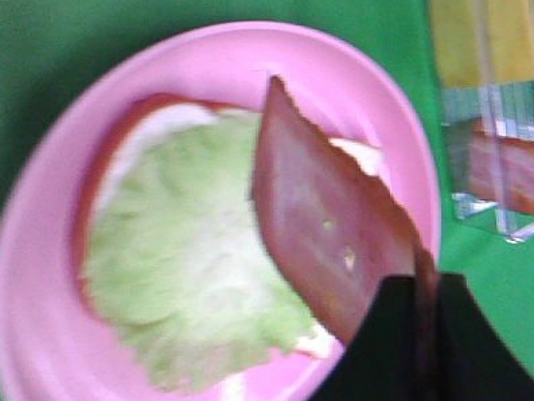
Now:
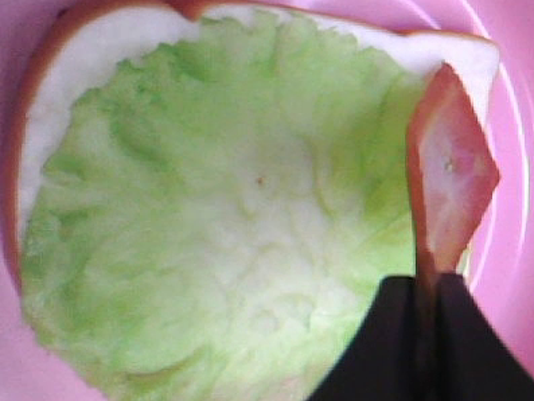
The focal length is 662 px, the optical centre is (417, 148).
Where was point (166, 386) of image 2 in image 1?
[148, 334]
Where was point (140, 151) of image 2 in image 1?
[168, 184]
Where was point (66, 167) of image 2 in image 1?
[130, 187]
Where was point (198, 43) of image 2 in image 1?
[210, 127]
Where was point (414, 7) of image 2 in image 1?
[333, 122]
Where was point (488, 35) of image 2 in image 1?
[379, 146]
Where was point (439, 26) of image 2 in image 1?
[352, 136]
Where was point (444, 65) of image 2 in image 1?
[350, 155]
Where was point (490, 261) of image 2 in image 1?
hidden
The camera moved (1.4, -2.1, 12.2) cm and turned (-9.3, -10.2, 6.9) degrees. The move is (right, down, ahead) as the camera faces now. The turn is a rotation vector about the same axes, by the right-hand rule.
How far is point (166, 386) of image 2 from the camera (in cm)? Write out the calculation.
In image 1: (148, 334)
Lens distortion: small
With the camera's turn undone = (148, 334) rotated by (9.3, 10.2, -6.9) degrees = (299, 237)
Disparity in y = 237 − 386 = -149 px
Pixels from centre = 237 − 148 = 89 px
Depth = (focal length × move down − pixels from centre × move ahead) / disparity = (662 × (-2.1) − 89 × 12.2) / (-149) = (-1390.2 − 1085.8) / (-149) = -2476 / (-149) = 16.6 cm
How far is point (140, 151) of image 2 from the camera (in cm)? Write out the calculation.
In image 1: (168, 184)
Lens distortion: small
With the camera's turn undone = (168, 184) rotated by (9.3, 10.2, -6.9) degrees = (295, 99)
Disparity in x = 295 − 140 = 155 px
Pixels from centre = 295 − 417 = -122 px
Depth = (focal length × move right − pixels from centre × move ahead) / disparity = (662 × 1.4 − (-122) × 12.2) / 155 = (926.8 − (-1488.4)) / 155 = 2415.2 / 155 = 15.6 cm
